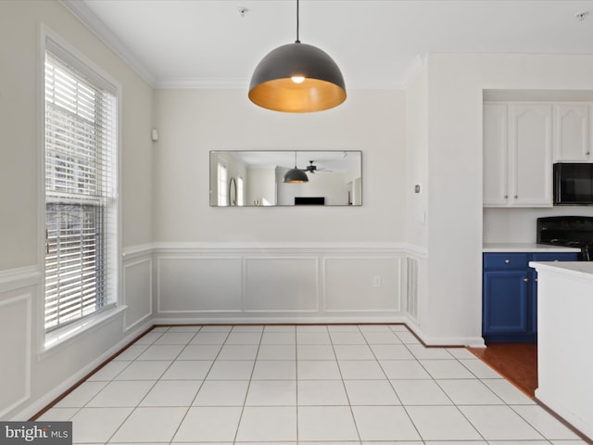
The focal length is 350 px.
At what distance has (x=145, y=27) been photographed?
2850 millimetres

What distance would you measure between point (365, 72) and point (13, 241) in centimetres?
333

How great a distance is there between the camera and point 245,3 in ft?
8.26

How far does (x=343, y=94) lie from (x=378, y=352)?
7.57 ft

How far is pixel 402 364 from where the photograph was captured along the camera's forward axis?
9.53ft

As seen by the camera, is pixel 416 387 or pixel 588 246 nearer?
pixel 416 387

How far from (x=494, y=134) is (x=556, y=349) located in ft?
7.03

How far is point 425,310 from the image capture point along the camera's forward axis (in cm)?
334

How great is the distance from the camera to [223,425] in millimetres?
2049

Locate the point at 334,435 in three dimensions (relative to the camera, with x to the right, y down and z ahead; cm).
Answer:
(21, 118, 196)

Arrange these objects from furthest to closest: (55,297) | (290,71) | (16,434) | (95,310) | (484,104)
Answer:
1. (484,104)
2. (95,310)
3. (55,297)
4. (16,434)
5. (290,71)

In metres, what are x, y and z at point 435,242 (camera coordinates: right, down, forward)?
(1.29, 0.19, 3.27)

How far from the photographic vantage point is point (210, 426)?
6.70ft

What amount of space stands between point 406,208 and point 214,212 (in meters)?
2.16

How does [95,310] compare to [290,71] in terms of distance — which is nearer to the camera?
[290,71]

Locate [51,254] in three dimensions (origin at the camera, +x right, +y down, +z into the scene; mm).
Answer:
(-1636, 213, 2346)

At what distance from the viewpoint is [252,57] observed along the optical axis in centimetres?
336

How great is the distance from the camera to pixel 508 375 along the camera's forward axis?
8.88 ft

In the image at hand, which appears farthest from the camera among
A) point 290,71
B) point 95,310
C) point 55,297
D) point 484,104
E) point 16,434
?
point 484,104

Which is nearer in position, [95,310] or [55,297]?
[55,297]

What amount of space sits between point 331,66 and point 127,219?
2553 millimetres

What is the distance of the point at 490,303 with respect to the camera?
3.31 meters

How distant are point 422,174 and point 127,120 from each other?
289cm
